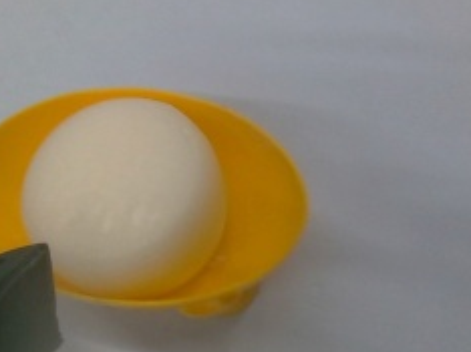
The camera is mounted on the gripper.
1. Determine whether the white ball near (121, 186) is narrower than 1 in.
no
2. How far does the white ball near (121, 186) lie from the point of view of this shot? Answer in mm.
132 mm
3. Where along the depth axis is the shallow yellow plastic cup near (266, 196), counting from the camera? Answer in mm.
148 mm
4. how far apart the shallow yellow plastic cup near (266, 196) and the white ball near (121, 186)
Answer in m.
0.048 m
